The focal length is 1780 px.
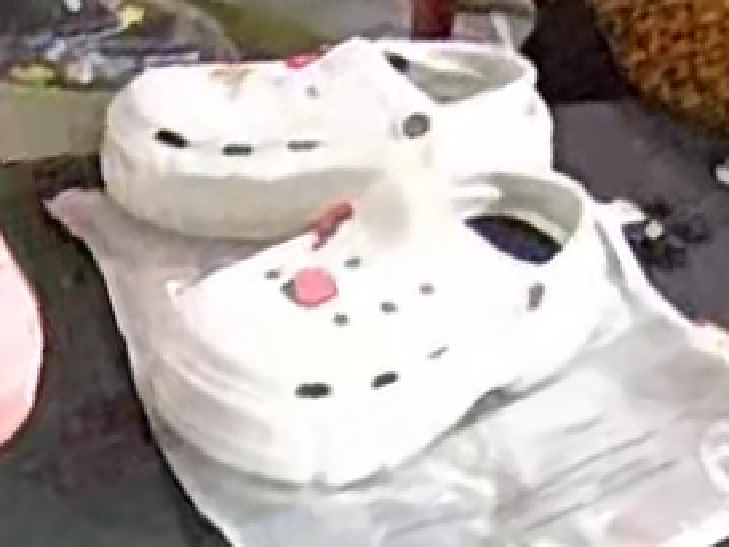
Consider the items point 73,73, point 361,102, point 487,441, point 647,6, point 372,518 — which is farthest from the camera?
point 73,73

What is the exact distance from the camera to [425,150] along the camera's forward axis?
98.0 centimetres

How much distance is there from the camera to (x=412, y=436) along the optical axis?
2.753 feet

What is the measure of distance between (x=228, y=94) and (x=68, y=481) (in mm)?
251

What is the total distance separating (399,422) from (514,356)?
0.271ft

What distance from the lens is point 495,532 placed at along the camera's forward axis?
2.625 ft

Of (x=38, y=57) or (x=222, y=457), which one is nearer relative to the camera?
(x=222, y=457)

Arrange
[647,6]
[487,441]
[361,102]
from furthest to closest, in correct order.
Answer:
[647,6]
[361,102]
[487,441]

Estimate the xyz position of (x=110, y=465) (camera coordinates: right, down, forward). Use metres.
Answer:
(-0.117, 0.089, 0.819)

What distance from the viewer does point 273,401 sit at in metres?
0.804

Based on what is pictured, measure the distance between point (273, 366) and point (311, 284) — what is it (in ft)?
0.151

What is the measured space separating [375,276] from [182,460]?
12.4 centimetres

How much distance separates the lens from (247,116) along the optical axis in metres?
0.951

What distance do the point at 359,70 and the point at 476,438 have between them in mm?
219

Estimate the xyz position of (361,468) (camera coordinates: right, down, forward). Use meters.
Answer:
(-0.001, 0.089, 0.821)

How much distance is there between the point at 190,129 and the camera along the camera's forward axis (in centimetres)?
94.4

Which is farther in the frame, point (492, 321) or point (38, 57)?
point (38, 57)

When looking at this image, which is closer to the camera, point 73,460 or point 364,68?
point 73,460

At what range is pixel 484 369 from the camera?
86.8cm

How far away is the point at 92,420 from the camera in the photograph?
2.764ft

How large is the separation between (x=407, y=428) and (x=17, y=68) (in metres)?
0.630

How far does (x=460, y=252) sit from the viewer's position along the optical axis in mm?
840

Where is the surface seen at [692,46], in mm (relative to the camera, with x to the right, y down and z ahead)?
(209, -145, 1175)
